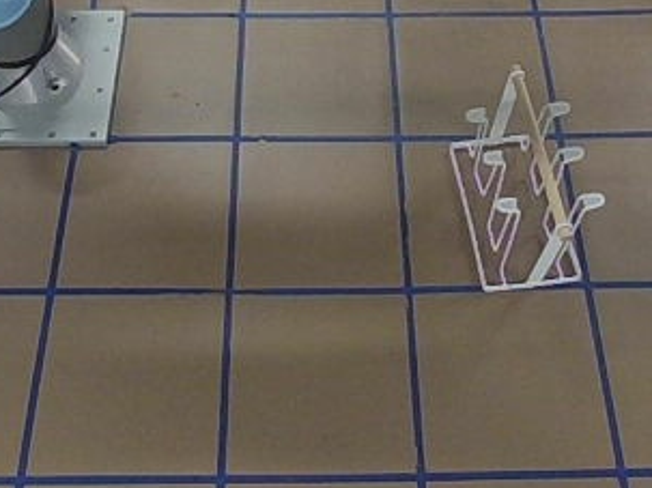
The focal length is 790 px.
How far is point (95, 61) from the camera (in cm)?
123.1
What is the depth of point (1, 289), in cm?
106.1
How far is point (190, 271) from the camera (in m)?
1.07
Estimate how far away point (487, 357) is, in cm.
101.3
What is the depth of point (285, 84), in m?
1.23
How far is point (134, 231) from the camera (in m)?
1.11
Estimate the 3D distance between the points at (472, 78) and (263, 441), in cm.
62.2
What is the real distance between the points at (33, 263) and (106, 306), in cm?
12.6
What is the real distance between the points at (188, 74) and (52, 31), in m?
0.21
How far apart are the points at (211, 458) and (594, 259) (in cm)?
56.7
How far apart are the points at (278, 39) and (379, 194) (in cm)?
32.0
